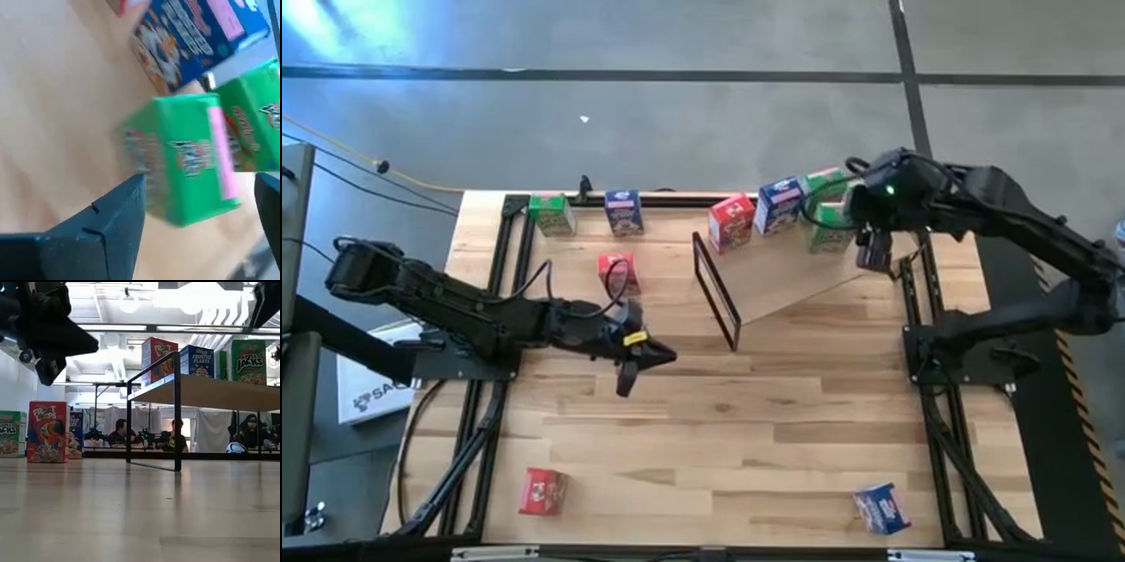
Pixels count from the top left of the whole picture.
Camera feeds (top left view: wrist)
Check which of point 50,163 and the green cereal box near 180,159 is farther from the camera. My answer is point 50,163.
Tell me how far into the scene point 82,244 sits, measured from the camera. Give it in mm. 51 mm from the camera.
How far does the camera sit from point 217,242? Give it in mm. Its depth is about 273 mm.
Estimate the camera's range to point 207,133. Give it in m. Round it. Roughly 0.14 m from the viewpoint.
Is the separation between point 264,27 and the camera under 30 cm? Yep
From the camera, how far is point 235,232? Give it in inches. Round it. The camera is 11 in from point 235,232.
